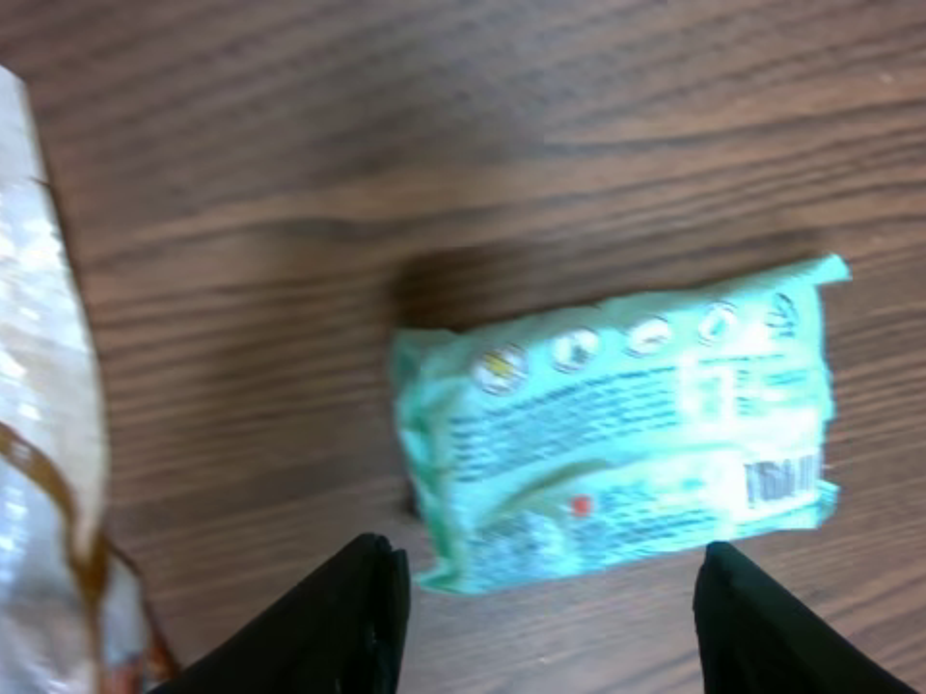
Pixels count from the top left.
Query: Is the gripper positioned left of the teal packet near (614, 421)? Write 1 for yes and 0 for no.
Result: 1
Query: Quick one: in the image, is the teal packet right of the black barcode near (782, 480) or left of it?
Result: left
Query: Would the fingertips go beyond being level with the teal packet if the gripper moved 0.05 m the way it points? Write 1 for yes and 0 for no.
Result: 0
